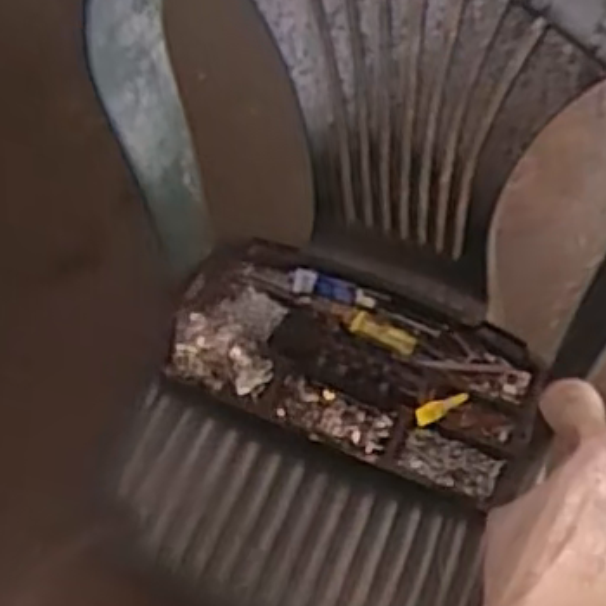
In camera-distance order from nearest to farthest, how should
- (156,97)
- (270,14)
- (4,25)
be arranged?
1. (270,14)
2. (156,97)
3. (4,25)

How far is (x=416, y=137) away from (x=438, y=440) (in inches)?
12.34

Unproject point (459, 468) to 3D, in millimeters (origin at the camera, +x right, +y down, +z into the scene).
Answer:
(152, 161, 957)

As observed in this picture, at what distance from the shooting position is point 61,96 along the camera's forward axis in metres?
1.547

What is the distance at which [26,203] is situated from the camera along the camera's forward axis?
1613 millimetres

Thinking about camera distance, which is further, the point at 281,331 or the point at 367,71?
the point at 281,331

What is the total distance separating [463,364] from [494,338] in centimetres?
4.0

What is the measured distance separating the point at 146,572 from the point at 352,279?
36.4 centimetres

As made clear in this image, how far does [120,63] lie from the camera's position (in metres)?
0.760

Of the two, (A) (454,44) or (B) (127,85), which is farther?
(B) (127,85)

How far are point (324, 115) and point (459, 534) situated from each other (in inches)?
16.86

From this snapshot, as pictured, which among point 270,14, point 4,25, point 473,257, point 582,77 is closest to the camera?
point 582,77

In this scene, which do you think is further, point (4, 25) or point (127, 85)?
point (4, 25)

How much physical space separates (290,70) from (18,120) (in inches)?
36.48

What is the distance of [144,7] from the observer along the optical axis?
0.736m

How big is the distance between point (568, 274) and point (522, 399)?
0.493m

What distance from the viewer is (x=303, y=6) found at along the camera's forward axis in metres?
0.725

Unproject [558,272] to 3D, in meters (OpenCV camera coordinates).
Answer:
(0.367, -0.044, 1.420)

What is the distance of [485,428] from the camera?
0.960m

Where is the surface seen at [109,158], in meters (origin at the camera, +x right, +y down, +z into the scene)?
(-0.281, -0.210, 1.498)

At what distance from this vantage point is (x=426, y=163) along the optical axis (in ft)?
2.753

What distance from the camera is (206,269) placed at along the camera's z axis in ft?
3.402

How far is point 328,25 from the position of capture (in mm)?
732
